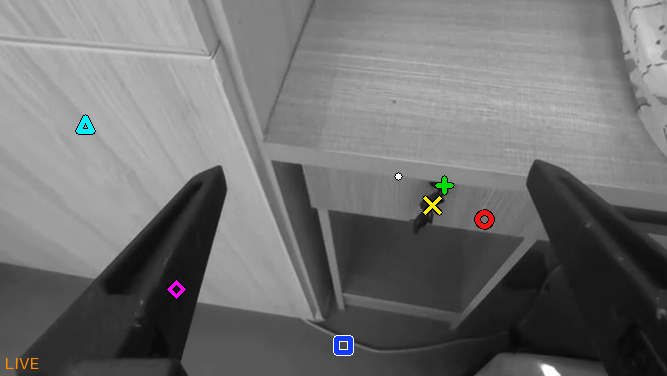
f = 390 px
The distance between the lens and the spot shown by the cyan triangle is 38 cm.
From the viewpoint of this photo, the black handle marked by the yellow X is 40 cm away.
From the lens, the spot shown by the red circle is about 45 cm away.
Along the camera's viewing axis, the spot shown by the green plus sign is 39 cm out.
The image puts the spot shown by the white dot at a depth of 40 cm.
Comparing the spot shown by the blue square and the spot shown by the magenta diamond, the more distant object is the spot shown by the blue square.
